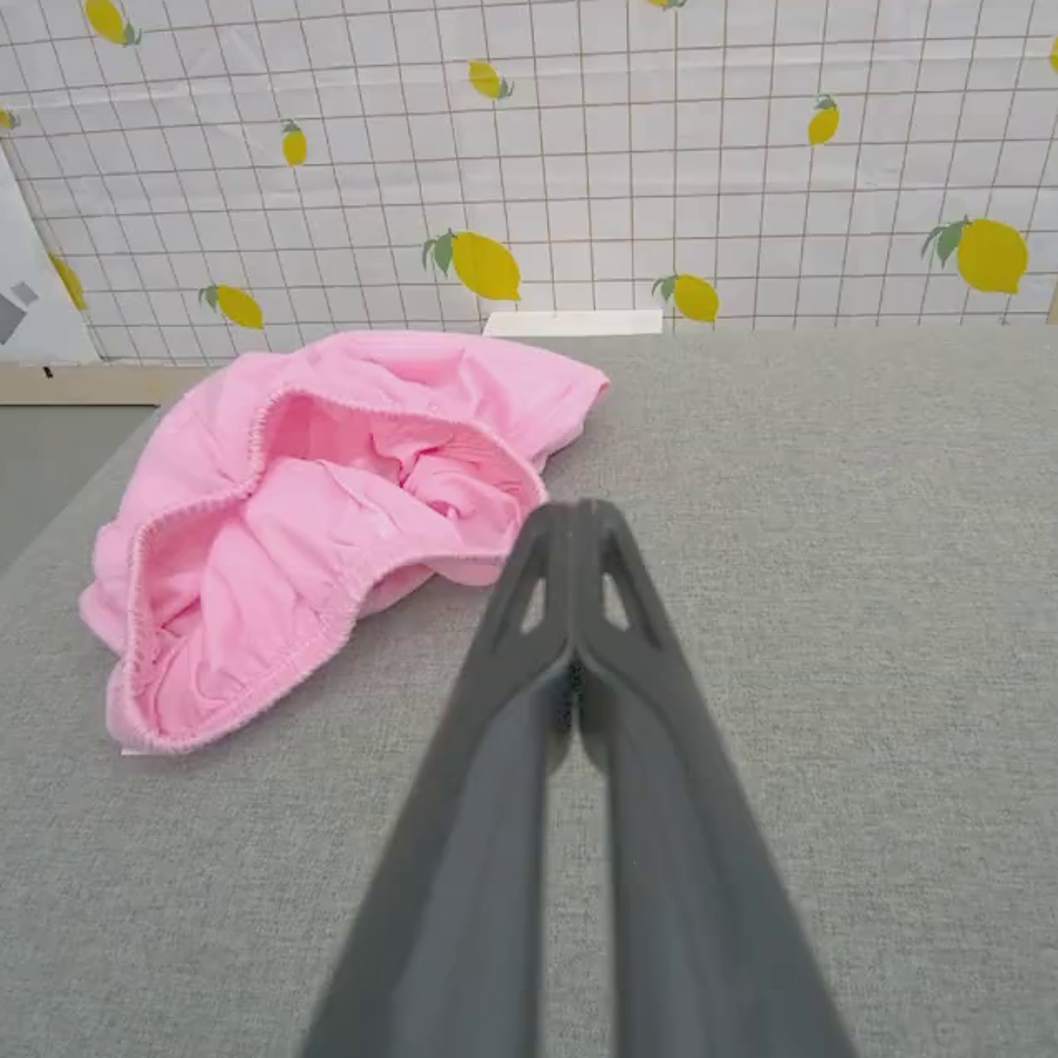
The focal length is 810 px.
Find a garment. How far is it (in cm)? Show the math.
Pixel: (335, 476)
Edge pixels: (90, 628), (561, 356)
Size in the image = sqrt((561 - 90)**2 + (628 - 356)**2) = 544 px
Actual size ~ 21.5 cm
Distance from the camera = focal length * actual size / size in the image = 810 * 21.5 / 544 = 32.0 cm
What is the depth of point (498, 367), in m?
0.36
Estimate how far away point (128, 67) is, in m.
0.88
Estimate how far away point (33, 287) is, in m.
1.06
